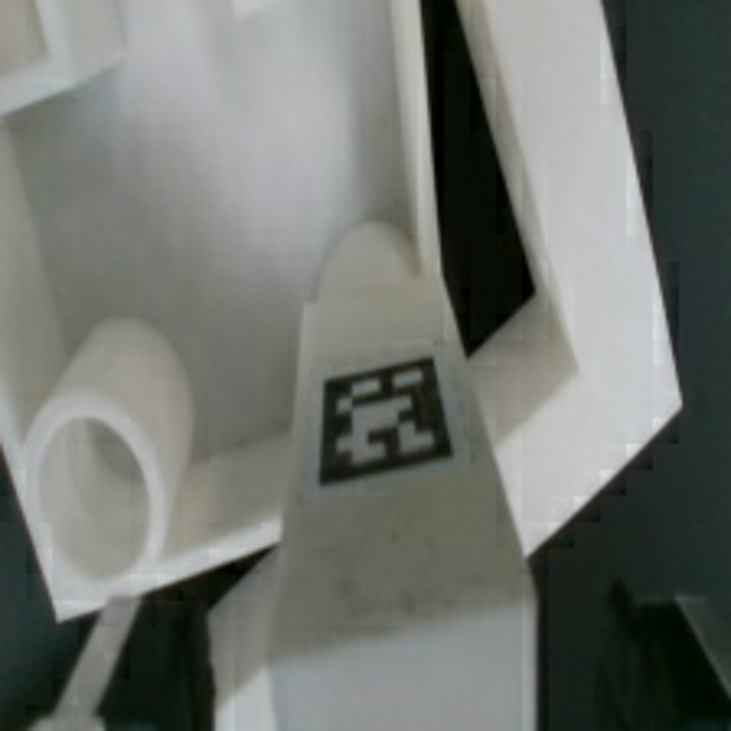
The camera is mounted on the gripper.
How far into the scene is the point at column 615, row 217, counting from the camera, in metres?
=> approx. 0.112 metres
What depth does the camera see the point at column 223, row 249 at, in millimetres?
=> approx. 137 millimetres
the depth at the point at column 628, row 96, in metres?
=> approx. 0.135 metres
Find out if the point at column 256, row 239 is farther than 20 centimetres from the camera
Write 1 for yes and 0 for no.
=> 0
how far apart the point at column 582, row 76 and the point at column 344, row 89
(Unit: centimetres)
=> approx. 5.5 centimetres
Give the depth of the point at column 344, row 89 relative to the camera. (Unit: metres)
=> approx. 0.129 metres
